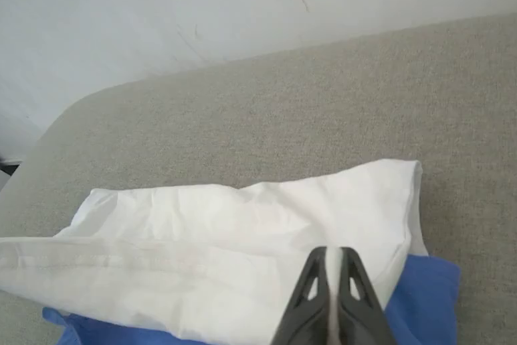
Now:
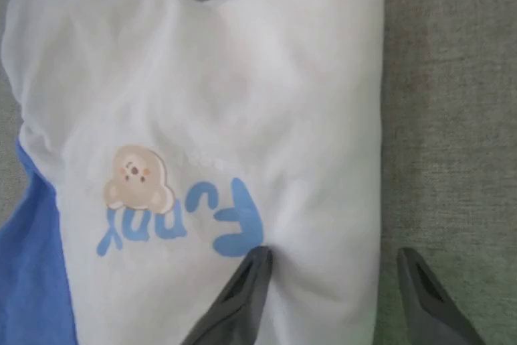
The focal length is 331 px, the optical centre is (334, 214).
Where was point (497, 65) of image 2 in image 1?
[428, 231]
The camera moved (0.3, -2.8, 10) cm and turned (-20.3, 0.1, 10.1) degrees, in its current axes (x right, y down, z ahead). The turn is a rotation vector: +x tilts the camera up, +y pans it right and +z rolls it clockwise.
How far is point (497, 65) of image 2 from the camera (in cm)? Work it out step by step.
Same point in image 1: (428, 231)
Lens distortion: small
Without the rotation = (428, 231) rotated by (20.3, -0.1, -10.1) degrees = (423, 93)
Shift in x = 423 - 497 = -74 px
Pixels from centre = 423 - 334 = 89 px
Depth = (focal length * move right - pixels from centre * move ahead) / shift = (331 * 0.3 - 89 * 10) / (-74) = (99.3 - 890) / (-74) = -790.7 / (-74) = 10.7 cm
